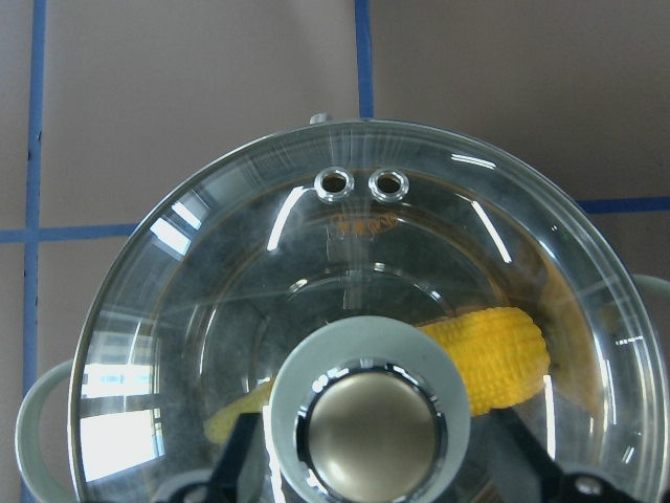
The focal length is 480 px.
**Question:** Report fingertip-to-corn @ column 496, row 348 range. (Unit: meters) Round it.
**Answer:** 0.10 m.

